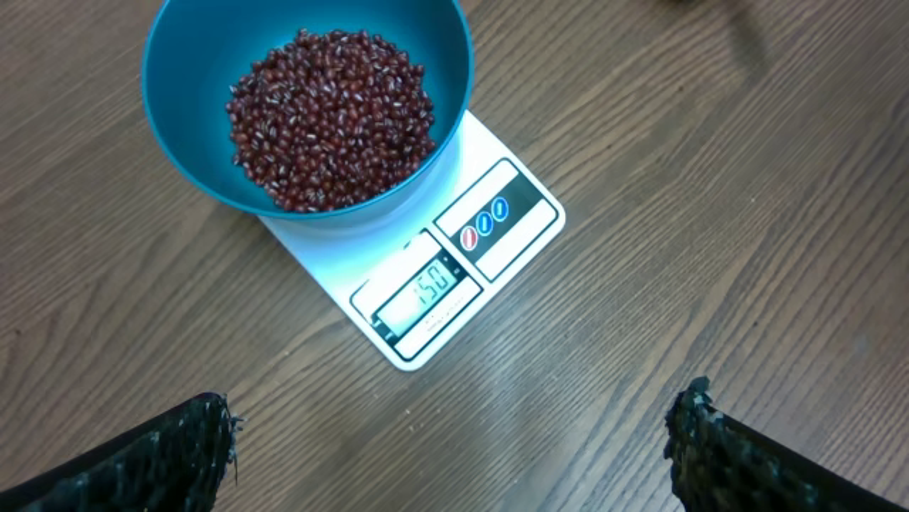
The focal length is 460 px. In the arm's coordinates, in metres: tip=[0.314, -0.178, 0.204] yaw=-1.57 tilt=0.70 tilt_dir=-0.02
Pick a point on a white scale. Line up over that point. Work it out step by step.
White scale: pixel (412, 269)
Spot straight below the gripper: (446, 386)
Offset right in the picture ~ -0.023 m
Offset up in the picture ~ 0.073 m
Picture right, in the arm's axes = (cos(yaw), sin(yaw)) = (cos(-1.57), sin(-1.57)) = (0.001, -1.000)
Picture up, in the arm's axes = (-sin(yaw), cos(yaw)) = (1.000, 0.001)
Move = offset right * picture right + offset up * picture up = -0.023 * (0.001, -1.000) + 0.073 * (1.000, 0.001) = (0.073, 0.023) m
Goal = tip + move = (0.314, -0.178) + (0.073, 0.023) = (0.387, -0.155) m
Length of the move = sqrt(0.073**2 + 0.023**2) = 0.077 m
Lined up before moving (within 0.02 m)? 0.077 >= 0.02, so no
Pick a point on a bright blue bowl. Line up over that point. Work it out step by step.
Bright blue bowl: pixel (213, 34)
Spot straight below the gripper: (446, 386)
Offset right in the picture ~ -0.139 m
Offset up in the picture ~ 0.198 m
Picture right, in the arm's axes = (cos(yaw), sin(yaw)) = (cos(-1.57), sin(-1.57)) = (0.001, -1.000)
Picture up, in the arm's axes = (-sin(yaw), cos(yaw)) = (1.000, 0.001)
Move = offset right * picture right + offset up * picture up = -0.139 * (0.001, -1.000) + 0.198 * (1.000, 0.001) = (0.198, 0.139) m
Goal = tip + move = (0.314, -0.178) + (0.198, 0.139) = (0.512, -0.039) m
Length of the move = sqrt(0.198**2 + 0.139**2) = 0.242 m
Lined up before moving (within 0.02 m)? 0.242 >= 0.02, so no
